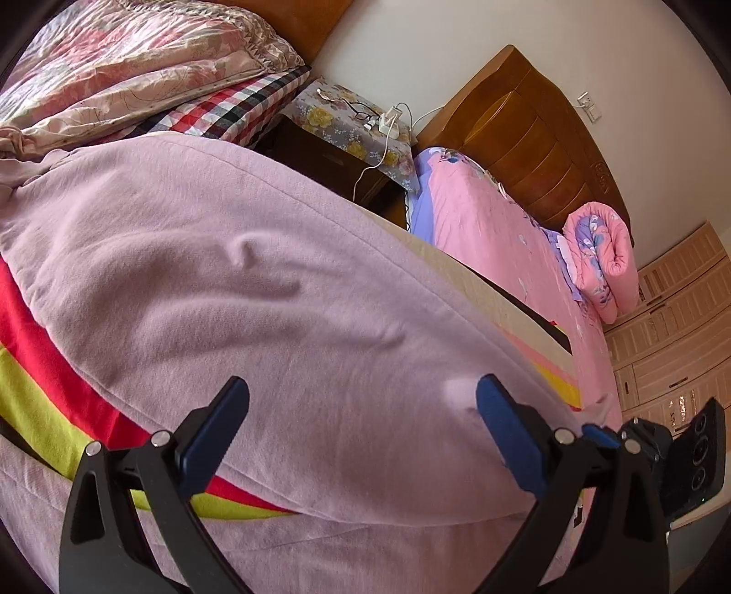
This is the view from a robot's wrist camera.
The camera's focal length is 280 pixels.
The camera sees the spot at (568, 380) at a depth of 44.1 cm.
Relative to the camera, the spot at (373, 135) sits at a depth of 87.2 cm.
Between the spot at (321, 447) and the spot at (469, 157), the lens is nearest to the spot at (321, 447).
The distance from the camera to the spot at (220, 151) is 22.2 cm.
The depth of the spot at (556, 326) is 79.6 cm.
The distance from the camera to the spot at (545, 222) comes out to 129.7 cm.
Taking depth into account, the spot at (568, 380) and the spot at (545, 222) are 120.7 cm apart.
